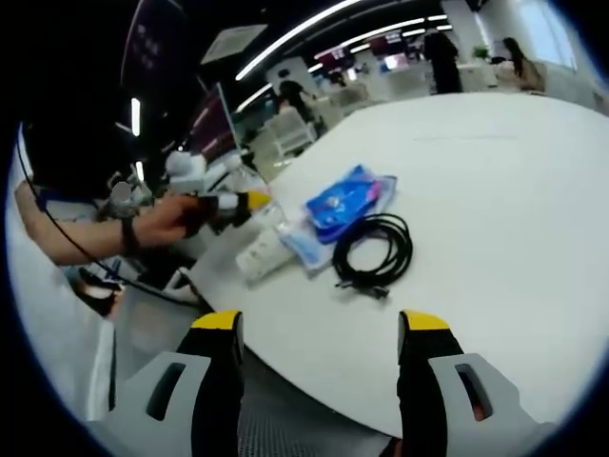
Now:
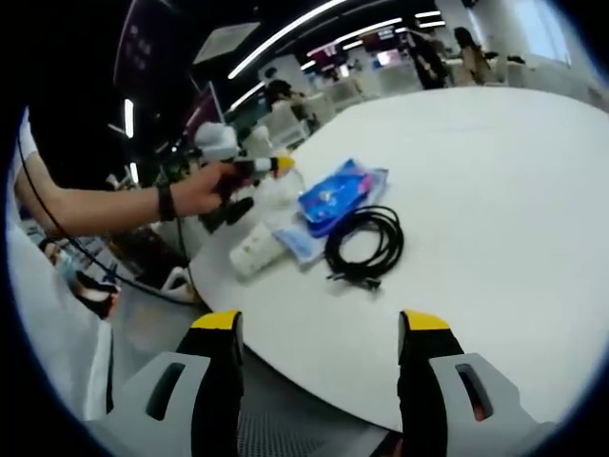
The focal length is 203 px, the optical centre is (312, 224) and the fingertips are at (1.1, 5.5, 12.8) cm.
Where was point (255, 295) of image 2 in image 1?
[261, 299]
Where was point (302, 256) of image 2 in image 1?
[309, 263]
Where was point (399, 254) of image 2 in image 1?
[407, 263]
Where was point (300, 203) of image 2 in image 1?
[308, 208]
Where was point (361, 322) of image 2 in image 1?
[367, 330]
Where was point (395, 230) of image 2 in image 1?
[405, 239]
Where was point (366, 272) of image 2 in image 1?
[375, 281]
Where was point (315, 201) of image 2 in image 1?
[323, 207]
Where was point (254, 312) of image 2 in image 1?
[258, 315]
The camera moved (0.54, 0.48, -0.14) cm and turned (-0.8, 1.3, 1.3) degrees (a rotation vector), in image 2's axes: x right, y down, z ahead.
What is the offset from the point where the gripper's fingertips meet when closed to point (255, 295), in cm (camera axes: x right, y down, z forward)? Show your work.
Match in image 1: (261, 299)
Lens distortion: small
Corrected for the turn = (261, 299) rotated by (0.8, -1.3, -1.3) degrees = (258, 297)
Disparity in x = 258 - 255 = 3 px, too small to triangulate
Estimated depth: about 28.1 cm
Right of the camera: about -8.5 cm
Down from the camera: about 10.7 cm
Offset = (right, down, depth) - fingertips = (-8.5, 10.7, 28.1) - (1.1, 5.5, 12.8) = (-9.6, 5.2, 15.3) cm
Would closing now pinch that exact spot? no
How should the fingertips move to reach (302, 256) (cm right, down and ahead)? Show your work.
Match in image 1: (309, 263)
Lens distortion: small
Corrected for the turn = (309, 263) rotated by (0.8, -1.3, -1.3) degrees = (305, 260)
Disparity in y = 260 - 256 = 4 px, too small to triangulate
Estimated depth: about 27.8 cm
Right of the camera = (x - centre x) * depth / focal length = (302 - 312) * 27.8 / 203 = -1.4 cm
Down from the camera = (y - centre y) * depth / focal length = (256 - 224) * 27.8 / 203 = 4.4 cm
Offset = (right, down, depth) - fingertips = (-1.4, 4.4, 27.8) - (1.1, 5.5, 12.8) = (-2.5, -1.1, 15.0) cm
Would closing now pinch that exact spot? no
